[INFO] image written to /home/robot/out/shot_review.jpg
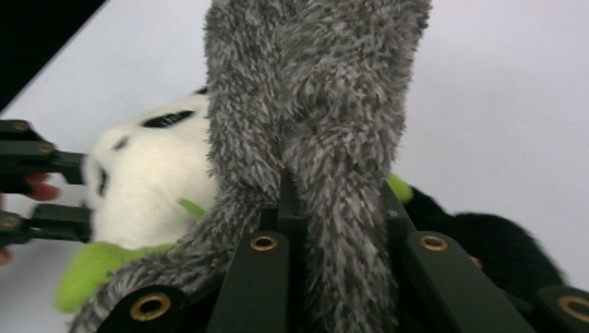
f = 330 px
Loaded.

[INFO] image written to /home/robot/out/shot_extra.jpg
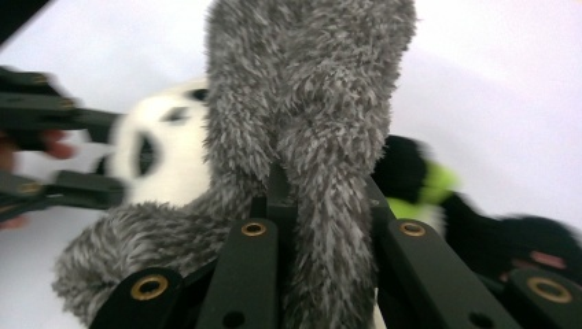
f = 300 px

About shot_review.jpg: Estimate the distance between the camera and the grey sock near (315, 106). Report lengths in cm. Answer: The range from the camera to the grey sock near (315, 106) is 9 cm.
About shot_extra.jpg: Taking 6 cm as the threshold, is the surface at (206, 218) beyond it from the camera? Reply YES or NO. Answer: YES.
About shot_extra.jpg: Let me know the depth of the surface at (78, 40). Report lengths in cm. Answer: Seen from the camera, the surface at (78, 40) lies at a depth of 31 cm.
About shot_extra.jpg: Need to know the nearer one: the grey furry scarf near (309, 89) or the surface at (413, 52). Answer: Between the grey furry scarf near (309, 89) and the surface at (413, 52), the one closer to the camera is the grey furry scarf near (309, 89).
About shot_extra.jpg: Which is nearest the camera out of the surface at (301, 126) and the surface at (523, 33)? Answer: Between the surface at (523, 33) and the surface at (301, 126), the nearer to the camera turns out to be the surface at (301, 126).
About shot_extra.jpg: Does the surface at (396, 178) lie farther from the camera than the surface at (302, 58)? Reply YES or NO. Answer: YES.
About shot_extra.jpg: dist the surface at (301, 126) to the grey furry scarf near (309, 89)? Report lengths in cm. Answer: Measured point to point, the surface at (301, 126) and the grey furry scarf near (309, 89) are 1 cm apart.
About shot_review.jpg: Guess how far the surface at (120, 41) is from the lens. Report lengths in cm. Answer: Judging by eye, the surface at (120, 41) is 37 cm from the camera.
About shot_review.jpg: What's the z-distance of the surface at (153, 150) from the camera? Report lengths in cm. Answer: The camera is separated from the surface at (153, 150) by 14 cm.
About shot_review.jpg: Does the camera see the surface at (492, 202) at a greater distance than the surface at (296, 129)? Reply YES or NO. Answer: YES.
